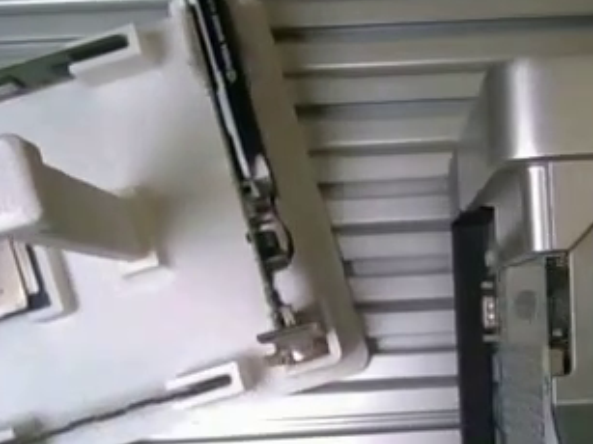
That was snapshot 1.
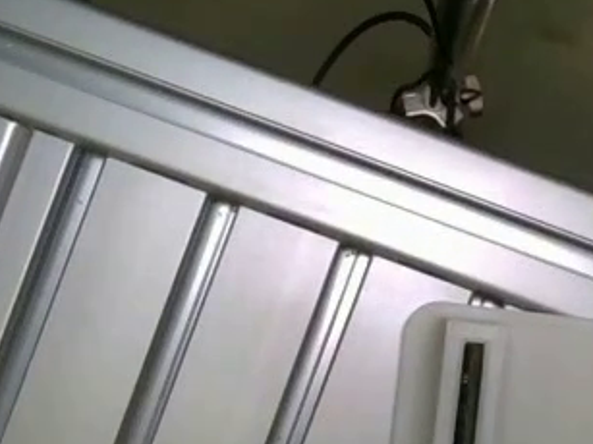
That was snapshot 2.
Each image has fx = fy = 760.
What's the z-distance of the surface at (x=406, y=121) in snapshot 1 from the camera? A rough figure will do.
Approx. 396 mm
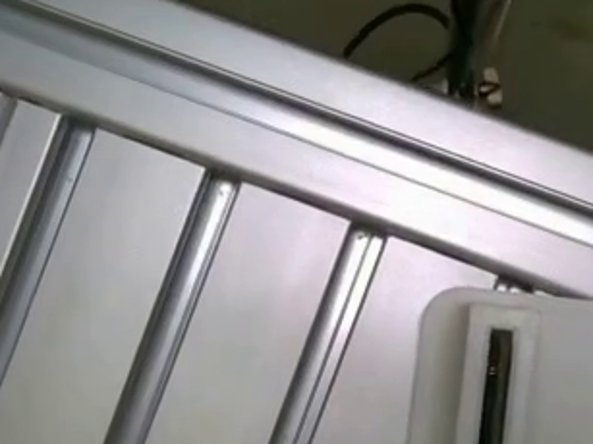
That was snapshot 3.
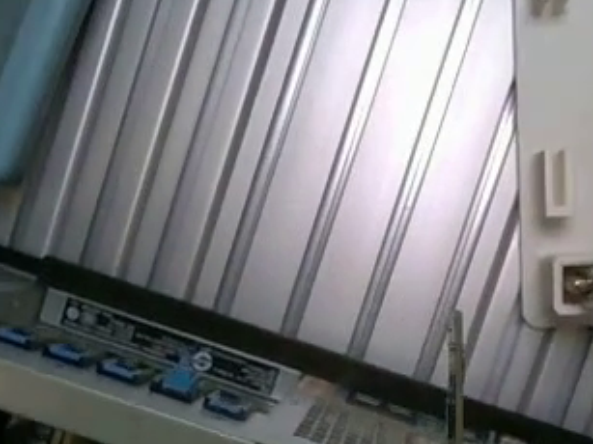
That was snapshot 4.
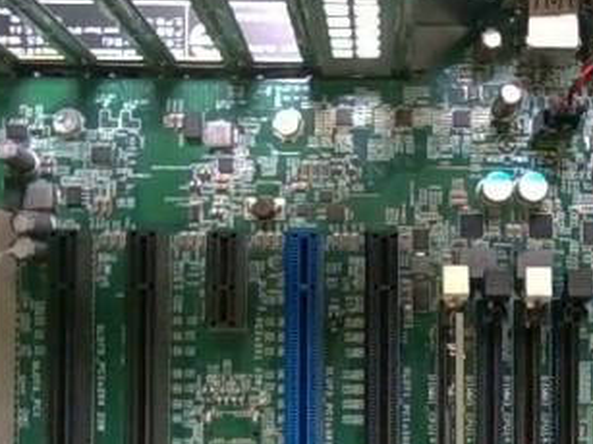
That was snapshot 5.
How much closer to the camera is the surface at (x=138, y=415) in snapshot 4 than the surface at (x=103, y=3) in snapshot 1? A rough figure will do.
162 mm
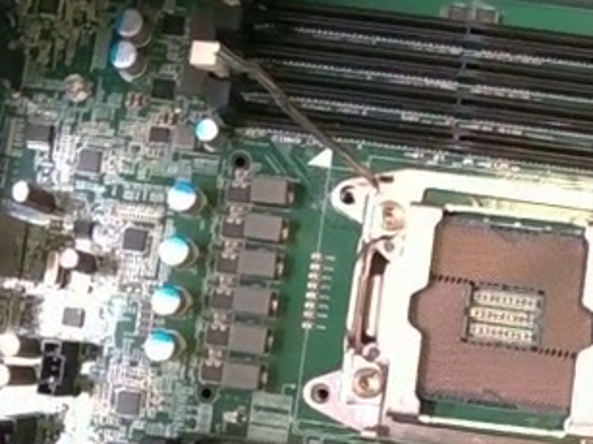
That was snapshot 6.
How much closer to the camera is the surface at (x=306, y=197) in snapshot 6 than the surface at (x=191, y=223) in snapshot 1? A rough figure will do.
170 mm
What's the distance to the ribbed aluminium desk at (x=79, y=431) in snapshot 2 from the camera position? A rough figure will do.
Approx. 217 mm
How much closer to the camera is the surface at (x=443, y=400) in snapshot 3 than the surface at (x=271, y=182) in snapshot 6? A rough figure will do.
39 mm
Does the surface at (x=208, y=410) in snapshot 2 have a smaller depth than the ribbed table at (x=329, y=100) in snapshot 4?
Yes
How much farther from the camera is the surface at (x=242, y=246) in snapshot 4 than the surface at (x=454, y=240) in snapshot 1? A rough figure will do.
57 mm
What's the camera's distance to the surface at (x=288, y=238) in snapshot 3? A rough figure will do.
Approx. 198 mm
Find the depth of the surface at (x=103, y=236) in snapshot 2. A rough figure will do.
Approx. 224 mm
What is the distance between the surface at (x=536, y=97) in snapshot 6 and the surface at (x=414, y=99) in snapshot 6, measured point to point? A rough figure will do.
Approx. 34 mm
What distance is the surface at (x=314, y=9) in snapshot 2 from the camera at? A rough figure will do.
Approx. 1136 mm
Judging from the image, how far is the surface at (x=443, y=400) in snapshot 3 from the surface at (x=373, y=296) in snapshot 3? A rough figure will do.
Approx. 32 mm
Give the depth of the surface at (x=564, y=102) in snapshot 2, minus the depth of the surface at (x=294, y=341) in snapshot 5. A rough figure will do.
881 mm
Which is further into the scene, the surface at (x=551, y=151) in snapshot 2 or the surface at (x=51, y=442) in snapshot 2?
The surface at (x=551, y=151) in snapshot 2
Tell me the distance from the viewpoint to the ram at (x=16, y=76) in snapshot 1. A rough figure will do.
Approx. 394 mm
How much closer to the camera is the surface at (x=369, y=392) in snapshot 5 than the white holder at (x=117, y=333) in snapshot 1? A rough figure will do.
197 mm
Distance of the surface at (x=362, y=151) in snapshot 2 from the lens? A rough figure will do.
Approx. 219 mm
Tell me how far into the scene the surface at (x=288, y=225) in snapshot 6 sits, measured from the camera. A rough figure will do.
Approx. 220 mm
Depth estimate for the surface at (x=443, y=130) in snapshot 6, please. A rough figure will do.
Approx. 214 mm
